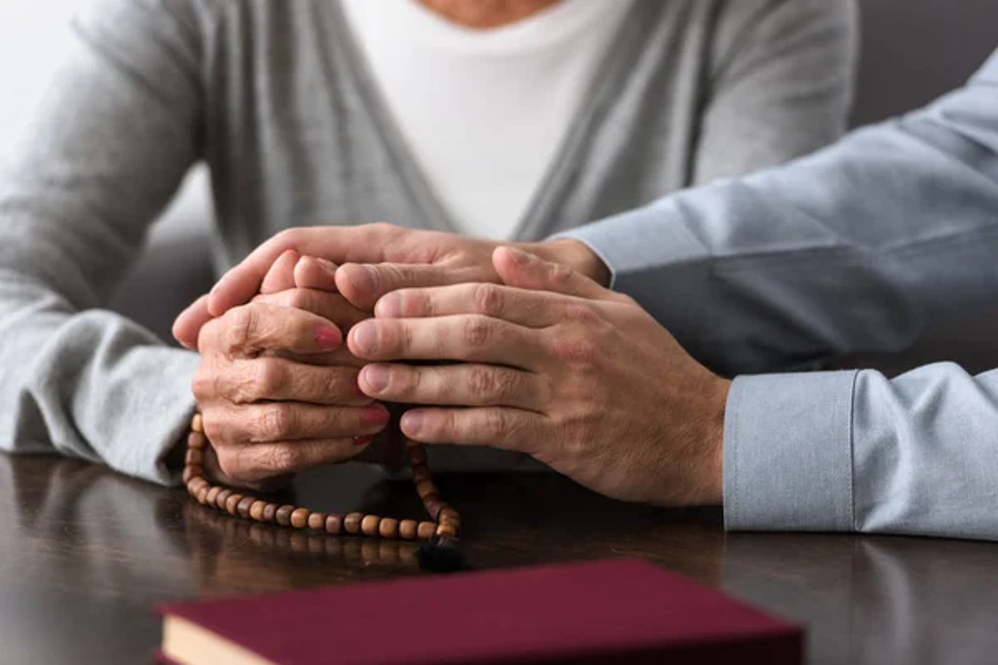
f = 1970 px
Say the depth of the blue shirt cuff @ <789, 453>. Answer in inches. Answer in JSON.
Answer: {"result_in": 38.8}
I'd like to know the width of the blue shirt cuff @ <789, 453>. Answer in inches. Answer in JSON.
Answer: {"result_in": 2.5}
